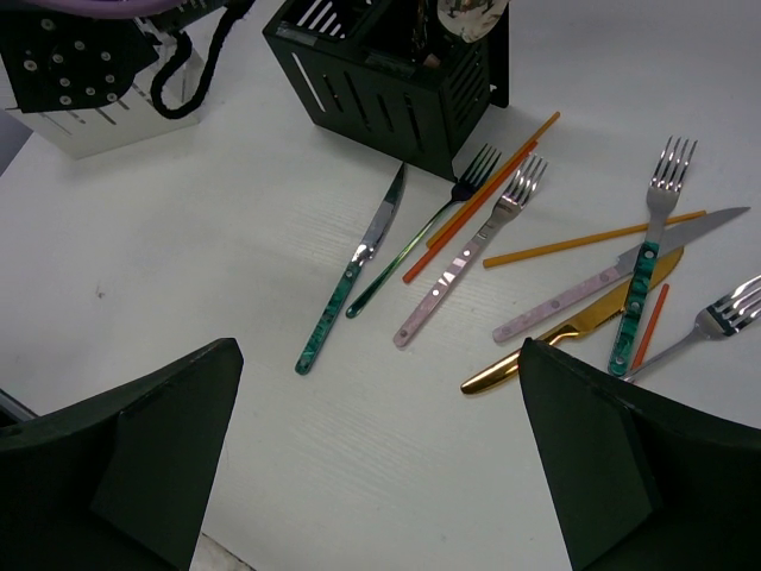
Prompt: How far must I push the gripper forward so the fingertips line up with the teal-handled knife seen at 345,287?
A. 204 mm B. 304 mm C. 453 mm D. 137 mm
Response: A. 204 mm

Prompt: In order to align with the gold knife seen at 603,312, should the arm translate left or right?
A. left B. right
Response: B. right

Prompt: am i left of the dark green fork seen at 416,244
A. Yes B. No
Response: A. Yes

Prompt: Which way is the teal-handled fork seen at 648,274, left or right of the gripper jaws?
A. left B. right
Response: B. right

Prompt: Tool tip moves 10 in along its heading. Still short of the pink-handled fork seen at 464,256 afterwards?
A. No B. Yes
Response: A. No

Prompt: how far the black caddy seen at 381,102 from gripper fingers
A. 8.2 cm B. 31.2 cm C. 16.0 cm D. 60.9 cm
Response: B. 31.2 cm

